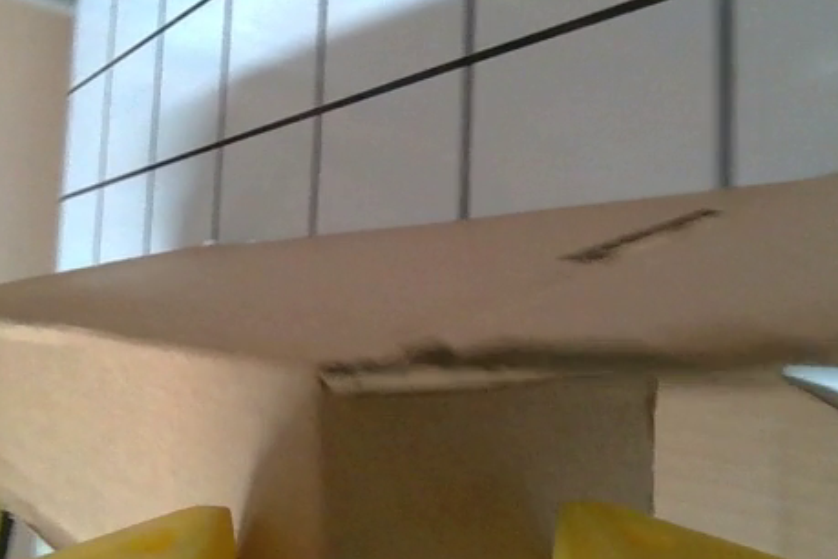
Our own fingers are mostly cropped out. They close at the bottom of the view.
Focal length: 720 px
> How far away from the fingertips is the paper box located at (393,400)? Report lengths in inches.
0.9 inches
